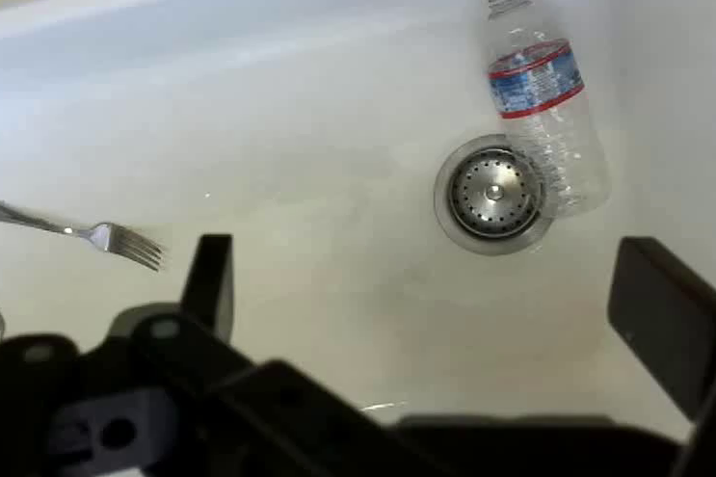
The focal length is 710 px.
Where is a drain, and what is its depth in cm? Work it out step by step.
Location: (488, 182)
Edges: (463, 146), (515, 251)
Size in the image = sqrt((515 - 463)^2 + (251 - 146)^2) = 117 px
Actual size ≈ 11.0 cm
Distance from the camera = focal length * actual size / size in the image = 710 * 11.0 / 117 = 66.8 cm
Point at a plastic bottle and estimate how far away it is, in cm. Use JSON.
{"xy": [535, 74], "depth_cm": 55.0}
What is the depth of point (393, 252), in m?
0.654
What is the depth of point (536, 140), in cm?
58.8
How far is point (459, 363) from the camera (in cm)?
67.5
